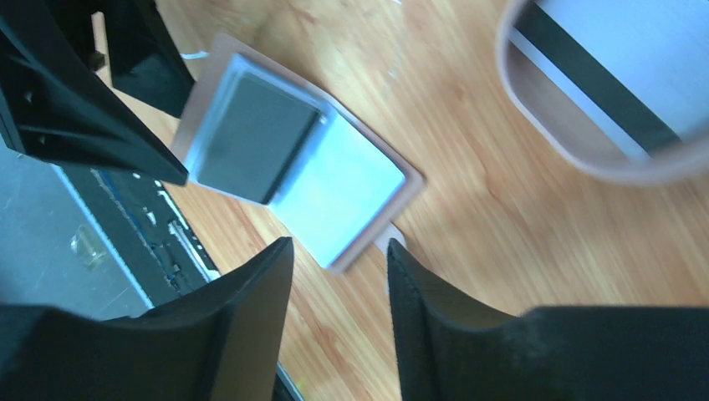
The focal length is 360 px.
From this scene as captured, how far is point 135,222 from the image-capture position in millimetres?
364

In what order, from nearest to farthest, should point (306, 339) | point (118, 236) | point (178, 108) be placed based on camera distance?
1. point (178, 108)
2. point (306, 339)
3. point (118, 236)

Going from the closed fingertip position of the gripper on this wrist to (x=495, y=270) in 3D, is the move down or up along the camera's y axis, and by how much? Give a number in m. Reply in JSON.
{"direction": "down", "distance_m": 0.027}

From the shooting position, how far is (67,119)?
0.597 ft

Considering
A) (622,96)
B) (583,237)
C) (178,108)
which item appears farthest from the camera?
(178,108)

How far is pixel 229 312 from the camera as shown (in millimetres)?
75

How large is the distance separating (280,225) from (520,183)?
0.586ft

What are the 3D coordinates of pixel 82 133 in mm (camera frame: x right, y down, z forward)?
(-140, -34, 185)

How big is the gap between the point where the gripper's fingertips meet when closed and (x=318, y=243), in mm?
132

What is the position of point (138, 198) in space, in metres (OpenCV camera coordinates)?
(-0.210, 0.000, 0.353)

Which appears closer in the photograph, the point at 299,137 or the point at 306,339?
the point at 299,137

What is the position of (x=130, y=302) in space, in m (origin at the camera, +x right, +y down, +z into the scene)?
(-0.255, 0.120, 0.412)

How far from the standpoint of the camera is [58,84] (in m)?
0.159

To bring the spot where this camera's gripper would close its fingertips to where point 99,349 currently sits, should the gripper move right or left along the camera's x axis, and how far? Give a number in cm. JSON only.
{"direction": "left", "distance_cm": 2.3}

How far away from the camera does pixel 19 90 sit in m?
0.166

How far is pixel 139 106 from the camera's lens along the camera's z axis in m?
0.314

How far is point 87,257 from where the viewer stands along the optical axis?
418mm

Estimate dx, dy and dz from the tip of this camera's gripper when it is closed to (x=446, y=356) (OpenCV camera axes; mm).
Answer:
(20, 4, -96)

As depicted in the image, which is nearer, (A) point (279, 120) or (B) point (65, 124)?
(B) point (65, 124)

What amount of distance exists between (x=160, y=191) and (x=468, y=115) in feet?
0.925

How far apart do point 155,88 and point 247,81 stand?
6.5cm

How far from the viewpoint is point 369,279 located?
10.75 inches

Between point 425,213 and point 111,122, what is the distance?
0.614 ft

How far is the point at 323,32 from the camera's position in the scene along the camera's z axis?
228 mm

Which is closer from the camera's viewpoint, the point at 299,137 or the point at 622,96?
the point at 622,96

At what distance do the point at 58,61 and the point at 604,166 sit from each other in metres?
0.247

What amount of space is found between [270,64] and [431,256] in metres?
0.166
